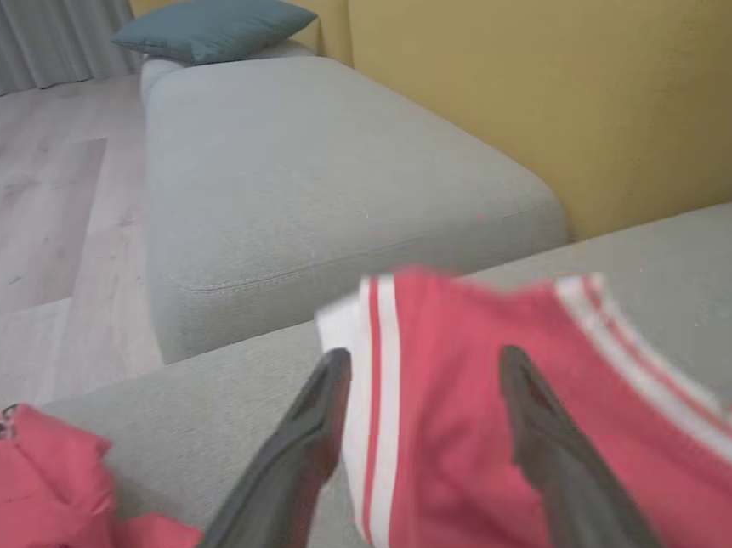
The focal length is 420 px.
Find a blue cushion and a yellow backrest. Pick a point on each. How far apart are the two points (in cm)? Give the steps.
Blue cushion: at (214, 25), depth ≈ 117.8 cm
Yellow backrest: at (575, 102), depth ≈ 57.8 cm
Difference in the image plane ≈ 99.7 cm
Depth difference = 117.8 − 57.8 = 60.0 cm
Straight-line distance = √(difference in the image plane² + depth difference²) = √(99.7² + 60.0²) = 116.4 cm
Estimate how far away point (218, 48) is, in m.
1.15
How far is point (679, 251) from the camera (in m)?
0.41
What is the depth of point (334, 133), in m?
0.68
